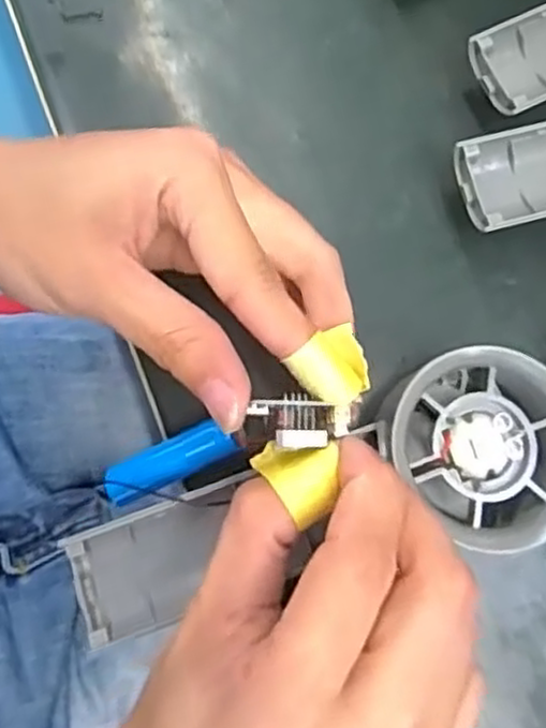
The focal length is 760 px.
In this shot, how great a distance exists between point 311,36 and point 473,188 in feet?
0.32

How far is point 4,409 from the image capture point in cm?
43.6

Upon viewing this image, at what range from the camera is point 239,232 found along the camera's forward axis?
0.21 metres

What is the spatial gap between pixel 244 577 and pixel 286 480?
0.03m

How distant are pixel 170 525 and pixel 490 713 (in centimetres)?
12.3

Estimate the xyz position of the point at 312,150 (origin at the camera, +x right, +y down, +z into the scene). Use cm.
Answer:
(1.6, -8.6, 28.9)

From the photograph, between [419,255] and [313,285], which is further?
[419,255]

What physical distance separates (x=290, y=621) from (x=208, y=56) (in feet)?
0.70

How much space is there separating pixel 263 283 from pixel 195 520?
84mm

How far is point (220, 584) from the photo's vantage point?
0.22 m

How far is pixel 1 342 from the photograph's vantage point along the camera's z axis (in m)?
0.44

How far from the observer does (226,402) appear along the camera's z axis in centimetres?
21.4

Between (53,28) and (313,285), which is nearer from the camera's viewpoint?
(313,285)

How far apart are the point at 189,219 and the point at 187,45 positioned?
12.3cm

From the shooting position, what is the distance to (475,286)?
28.7 centimetres

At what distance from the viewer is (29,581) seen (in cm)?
41.7

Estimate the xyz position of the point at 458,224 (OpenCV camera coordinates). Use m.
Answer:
(0.074, -0.057, 0.293)

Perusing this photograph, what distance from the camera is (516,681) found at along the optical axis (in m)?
0.28

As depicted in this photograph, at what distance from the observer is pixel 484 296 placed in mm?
286

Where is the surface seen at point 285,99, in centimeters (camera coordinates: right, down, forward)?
(0.5, -10.8, 29.1)
